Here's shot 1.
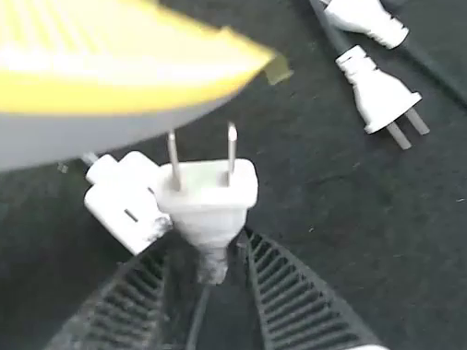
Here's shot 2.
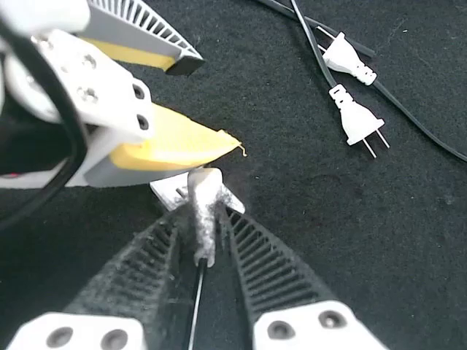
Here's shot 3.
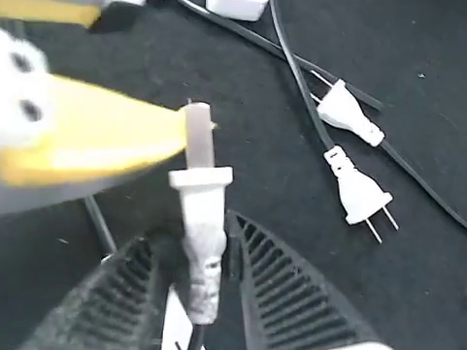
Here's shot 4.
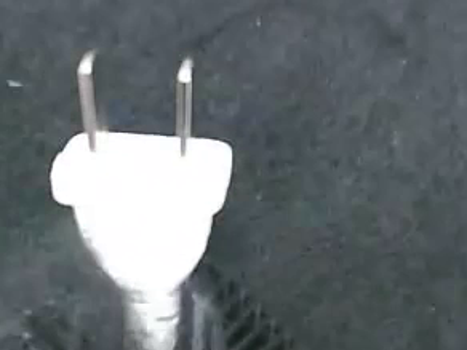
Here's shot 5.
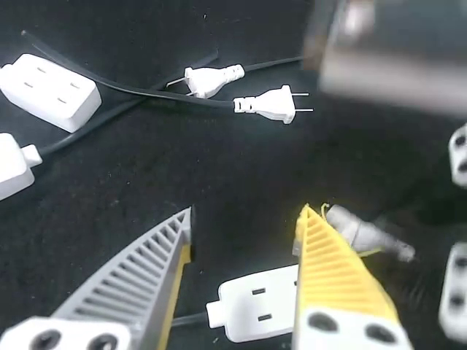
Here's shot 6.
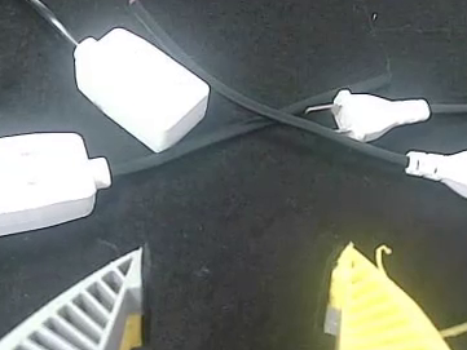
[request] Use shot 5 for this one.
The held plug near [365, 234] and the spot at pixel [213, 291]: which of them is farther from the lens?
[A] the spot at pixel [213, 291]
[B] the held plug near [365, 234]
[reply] [A]
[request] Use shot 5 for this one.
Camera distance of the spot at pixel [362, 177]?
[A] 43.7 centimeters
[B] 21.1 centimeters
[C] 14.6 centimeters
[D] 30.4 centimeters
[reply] [B]
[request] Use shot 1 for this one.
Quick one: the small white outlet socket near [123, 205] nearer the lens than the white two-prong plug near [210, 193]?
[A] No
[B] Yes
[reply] [A]
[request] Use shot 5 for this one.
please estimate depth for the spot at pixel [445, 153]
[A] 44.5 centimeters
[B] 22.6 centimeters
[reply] [B]
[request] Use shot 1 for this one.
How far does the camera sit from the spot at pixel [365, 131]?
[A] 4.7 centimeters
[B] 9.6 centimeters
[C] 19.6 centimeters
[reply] [C]
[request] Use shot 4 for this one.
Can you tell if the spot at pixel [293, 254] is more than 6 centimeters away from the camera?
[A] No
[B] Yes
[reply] [B]
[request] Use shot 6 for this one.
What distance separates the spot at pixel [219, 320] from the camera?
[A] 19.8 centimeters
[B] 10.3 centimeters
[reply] [A]
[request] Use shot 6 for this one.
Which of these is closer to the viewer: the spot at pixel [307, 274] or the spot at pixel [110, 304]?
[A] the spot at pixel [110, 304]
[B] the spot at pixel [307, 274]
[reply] [A]
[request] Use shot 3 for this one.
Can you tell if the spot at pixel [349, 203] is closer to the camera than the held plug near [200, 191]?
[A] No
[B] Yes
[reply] [A]
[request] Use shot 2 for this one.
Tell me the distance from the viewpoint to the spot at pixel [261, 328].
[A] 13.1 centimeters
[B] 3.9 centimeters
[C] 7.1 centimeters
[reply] [C]
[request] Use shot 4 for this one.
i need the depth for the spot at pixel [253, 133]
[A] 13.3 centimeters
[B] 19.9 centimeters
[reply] [A]
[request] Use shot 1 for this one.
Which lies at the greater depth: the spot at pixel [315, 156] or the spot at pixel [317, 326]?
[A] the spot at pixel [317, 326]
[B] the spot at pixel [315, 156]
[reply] [B]
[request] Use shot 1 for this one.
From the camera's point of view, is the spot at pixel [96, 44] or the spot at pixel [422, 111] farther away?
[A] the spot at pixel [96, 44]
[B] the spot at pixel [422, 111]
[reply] [B]
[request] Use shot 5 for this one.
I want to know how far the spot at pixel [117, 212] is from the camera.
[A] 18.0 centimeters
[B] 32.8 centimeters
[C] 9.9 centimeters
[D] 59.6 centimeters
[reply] [A]
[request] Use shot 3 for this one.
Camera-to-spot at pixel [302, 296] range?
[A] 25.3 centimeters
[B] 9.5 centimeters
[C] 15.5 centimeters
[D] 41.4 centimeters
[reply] [B]
